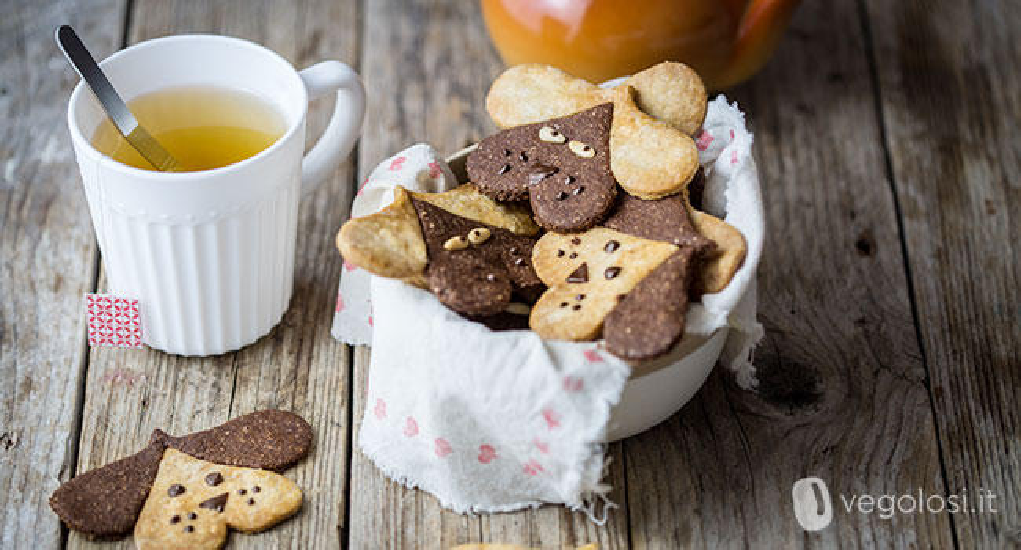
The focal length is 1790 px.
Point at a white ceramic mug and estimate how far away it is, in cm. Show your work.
Position in the image: (215, 211)
Edge pixels: (168, 349), (250, 44)
Span in the image = sqrt((250 - 168)**2 + (349 - 44)**2) = 316 px
Physical span ~ 12.4 cm
Distance from the camera = focal length * physical span / span in the image = 1790 * 12.4 / 316 = 70.2 cm
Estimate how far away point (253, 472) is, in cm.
68.3
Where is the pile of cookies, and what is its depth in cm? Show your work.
Position in the image: (567, 214)
Edge pixels: (347, 258), (702, 183)
Span in the image = sqrt((702 - 347)**2 + (258 - 183)**2) = 363 px
Physical span ~ 13.5 cm
Distance from the camera = focal length * physical span / span in the image = 1790 * 13.5 / 363 = 66.6 cm
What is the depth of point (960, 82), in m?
0.880
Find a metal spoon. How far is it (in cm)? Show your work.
Position in the image: (112, 101)
Edge pixels: (57, 27), (167, 170)
Span in the image = sqrt((167 - 57)**2 + (170 - 27)**2) = 180 px
Physical span ~ 6.8 cm
Distance from the camera = focal length * physical span / span in the image = 1790 * 6.8 / 180 = 67.6 cm
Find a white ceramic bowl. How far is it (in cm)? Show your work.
Position in the image: (651, 377)
Edge pixels: (453, 154), (682, 406)
Span in the image = sqrt((682 - 453)**2 + (406 - 154)**2) = 341 px
Physical span ~ 12.7 cm
Distance from the camera = focal length * physical span / span in the image = 1790 * 12.7 / 341 = 66.7 cm
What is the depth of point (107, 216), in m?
0.679
